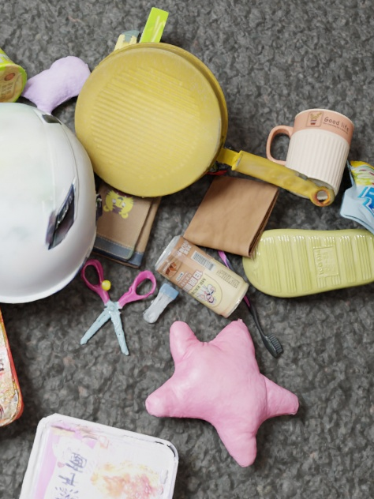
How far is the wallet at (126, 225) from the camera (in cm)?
97.7
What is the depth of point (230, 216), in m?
0.974
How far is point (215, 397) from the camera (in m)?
0.880
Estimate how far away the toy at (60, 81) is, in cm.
101.3
